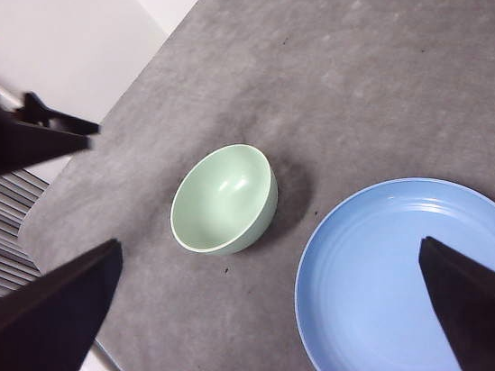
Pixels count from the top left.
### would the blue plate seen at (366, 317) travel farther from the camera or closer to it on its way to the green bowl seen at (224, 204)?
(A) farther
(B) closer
A

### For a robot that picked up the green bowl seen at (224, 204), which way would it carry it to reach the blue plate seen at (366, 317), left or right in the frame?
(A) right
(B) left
A

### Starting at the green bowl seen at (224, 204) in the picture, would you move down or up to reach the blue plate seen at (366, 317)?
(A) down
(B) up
A

